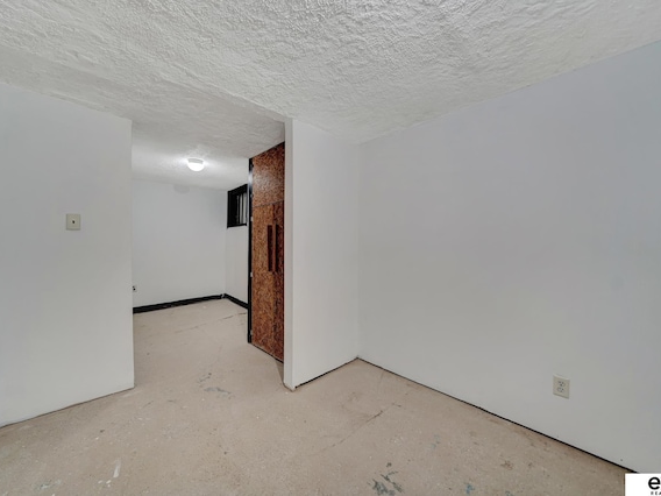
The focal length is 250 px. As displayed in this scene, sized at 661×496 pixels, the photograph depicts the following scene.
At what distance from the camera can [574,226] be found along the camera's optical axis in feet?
4.98

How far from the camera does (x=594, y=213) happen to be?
4.78 feet

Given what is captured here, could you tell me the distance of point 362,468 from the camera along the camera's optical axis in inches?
56.3

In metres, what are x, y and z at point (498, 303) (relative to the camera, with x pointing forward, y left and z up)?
(1.82, -1.24, -0.40)

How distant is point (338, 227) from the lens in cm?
257

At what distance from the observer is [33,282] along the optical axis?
6.19 feet

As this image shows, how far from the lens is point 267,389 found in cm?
222

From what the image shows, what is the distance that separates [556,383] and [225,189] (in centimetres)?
558

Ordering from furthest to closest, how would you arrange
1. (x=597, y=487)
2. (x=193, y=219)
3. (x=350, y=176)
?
(x=193, y=219)
(x=350, y=176)
(x=597, y=487)

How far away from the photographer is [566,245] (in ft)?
5.08

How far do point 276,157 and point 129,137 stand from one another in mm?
1272

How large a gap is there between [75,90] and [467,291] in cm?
322

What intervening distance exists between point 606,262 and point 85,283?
360 centimetres

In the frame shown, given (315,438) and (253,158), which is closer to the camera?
(315,438)

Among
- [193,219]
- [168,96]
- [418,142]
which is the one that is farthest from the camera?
[193,219]

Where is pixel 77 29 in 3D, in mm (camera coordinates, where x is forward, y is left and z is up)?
(1291, 1236, 1070)

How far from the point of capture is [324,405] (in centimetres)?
199

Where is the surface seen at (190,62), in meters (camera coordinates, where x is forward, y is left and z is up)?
(1.50, 0.81, 1.08)

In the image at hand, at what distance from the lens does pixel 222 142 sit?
2785mm

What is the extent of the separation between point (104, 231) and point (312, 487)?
93.5 inches

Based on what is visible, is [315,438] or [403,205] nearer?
[315,438]

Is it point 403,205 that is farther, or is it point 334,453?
point 403,205

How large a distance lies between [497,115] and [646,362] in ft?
5.68
